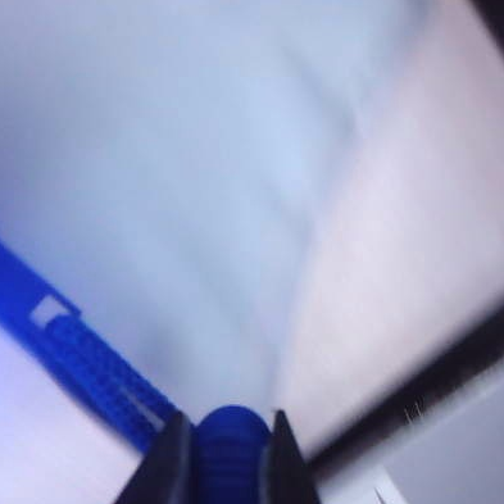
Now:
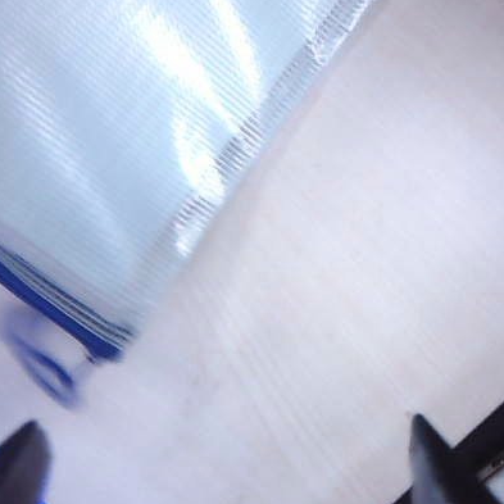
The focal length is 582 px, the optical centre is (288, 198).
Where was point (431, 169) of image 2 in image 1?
[385, 157]
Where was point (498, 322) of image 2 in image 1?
[420, 300]
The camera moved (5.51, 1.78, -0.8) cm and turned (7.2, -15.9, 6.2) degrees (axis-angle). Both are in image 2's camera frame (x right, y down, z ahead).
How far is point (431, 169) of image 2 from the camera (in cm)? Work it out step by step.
Same point in image 1: (385, 157)
Lens distortion: small
With the camera's turn undone = (385, 157) rotated by (-7.2, 15.9, -6.2) degrees = (562, 210)
Parallax in x = 562 - 431 = 131 px
Pixels from centre = 562 - 288 = 274 px
Depth = (focal length * move right - pixels from centre * move ahead) / parallax = (582 * 5.51 - 274 * (-0.8)) / 131 = (3206.82 - (-219.2)) / 131 = 3426.02 / 131 = 26.2 cm
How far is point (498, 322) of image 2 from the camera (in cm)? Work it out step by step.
Same point in image 1: (420, 300)
Lens distortion: small
With the camera's turn undone = (420, 300) rotated by (-7.2, 15.9, -6.2) degrees = (631, 368)
Parallax in x = 631 - 498 = 133 px
Pixels from centre = 631 - 288 = 343 px
Depth = (focal length * move right - pixels from centre * move ahead) / parallax = (582 * 5.51 - 343 * (-0.8)) / 133 = (3206.82 - (-274.4)) / 133 = 3481.22 / 133 = 26.2 cm
